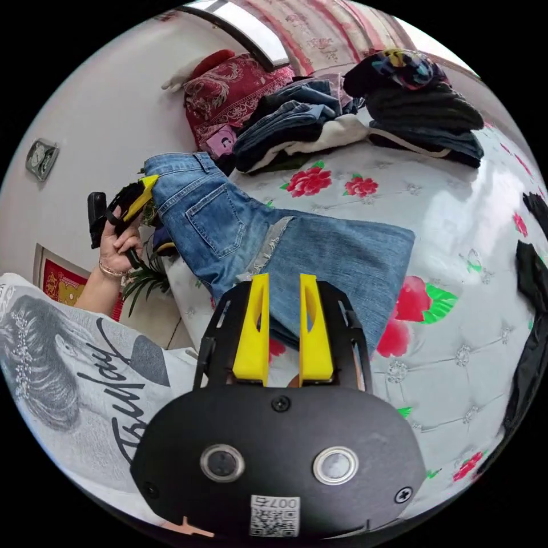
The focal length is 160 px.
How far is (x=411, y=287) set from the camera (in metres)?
0.230

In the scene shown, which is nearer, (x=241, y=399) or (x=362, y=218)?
(x=241, y=399)

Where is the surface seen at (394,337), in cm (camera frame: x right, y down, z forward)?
(21.1, 10.1, 22.1)

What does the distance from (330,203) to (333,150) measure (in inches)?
12.72

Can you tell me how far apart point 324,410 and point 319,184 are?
555 millimetres

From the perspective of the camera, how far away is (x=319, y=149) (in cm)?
48.3

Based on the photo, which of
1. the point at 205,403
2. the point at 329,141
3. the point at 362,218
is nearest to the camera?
the point at 205,403

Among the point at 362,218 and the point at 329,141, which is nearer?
the point at 362,218

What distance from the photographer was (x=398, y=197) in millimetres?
299

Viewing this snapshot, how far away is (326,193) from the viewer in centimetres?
42.1

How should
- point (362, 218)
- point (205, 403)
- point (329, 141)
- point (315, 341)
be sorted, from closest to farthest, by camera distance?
1. point (205, 403)
2. point (315, 341)
3. point (362, 218)
4. point (329, 141)

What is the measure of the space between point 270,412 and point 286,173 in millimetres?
707

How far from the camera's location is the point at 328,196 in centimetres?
41.2

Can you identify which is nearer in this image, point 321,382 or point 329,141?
point 321,382

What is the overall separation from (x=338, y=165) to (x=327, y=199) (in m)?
0.182

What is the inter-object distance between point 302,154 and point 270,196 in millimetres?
230

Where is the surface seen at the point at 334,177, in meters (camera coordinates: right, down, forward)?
(0.196, -0.324, 0.429)

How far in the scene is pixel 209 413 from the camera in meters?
0.040

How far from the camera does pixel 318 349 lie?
2.65 inches

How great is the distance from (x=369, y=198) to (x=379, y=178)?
0.320 feet

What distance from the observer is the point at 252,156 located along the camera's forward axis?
23.44 inches

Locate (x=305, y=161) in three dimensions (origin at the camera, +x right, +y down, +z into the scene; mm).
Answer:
(128, -466, 532)

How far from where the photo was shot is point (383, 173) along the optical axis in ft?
1.129
